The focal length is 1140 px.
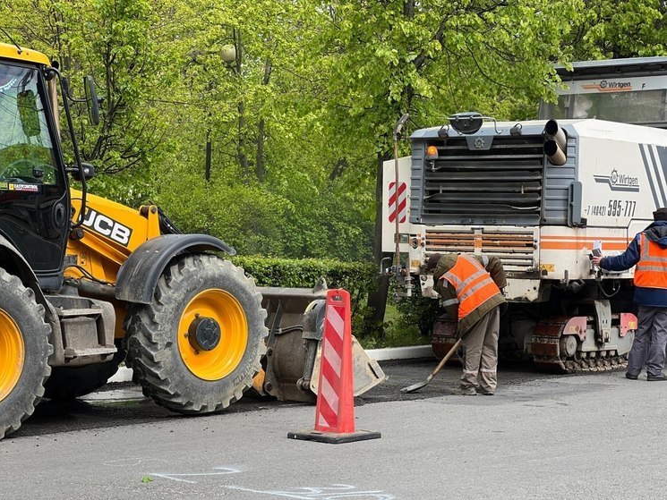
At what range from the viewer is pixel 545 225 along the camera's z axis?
13.3 m

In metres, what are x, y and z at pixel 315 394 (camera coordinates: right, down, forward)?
(-0.16, 1.33, 10.46)

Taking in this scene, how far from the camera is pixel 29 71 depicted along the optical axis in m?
8.98

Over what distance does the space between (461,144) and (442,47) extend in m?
3.31

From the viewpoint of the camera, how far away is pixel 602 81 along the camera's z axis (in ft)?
54.2

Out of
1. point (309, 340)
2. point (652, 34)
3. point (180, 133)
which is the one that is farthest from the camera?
point (180, 133)

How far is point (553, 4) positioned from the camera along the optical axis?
16.6 metres

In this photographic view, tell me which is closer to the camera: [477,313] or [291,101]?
[477,313]

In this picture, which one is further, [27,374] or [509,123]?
[509,123]

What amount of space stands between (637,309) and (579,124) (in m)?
3.15

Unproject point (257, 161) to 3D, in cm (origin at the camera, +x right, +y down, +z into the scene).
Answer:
(-207, -241, 3114)

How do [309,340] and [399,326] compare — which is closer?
[309,340]

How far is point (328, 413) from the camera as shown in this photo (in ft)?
28.5

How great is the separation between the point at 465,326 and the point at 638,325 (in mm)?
2734

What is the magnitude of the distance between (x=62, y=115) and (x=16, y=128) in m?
5.78

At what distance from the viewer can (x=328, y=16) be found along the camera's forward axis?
1689 cm

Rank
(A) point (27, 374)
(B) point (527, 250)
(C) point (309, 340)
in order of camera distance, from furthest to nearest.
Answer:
(B) point (527, 250)
(C) point (309, 340)
(A) point (27, 374)

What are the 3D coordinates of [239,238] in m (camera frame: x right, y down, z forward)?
(-1.95, -0.24, 23.69)

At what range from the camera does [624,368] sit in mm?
14728

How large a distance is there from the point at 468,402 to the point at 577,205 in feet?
11.0

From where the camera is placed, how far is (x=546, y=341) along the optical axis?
13.7 m

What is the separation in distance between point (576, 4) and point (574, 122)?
4.15 m

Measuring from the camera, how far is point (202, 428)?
9148 mm
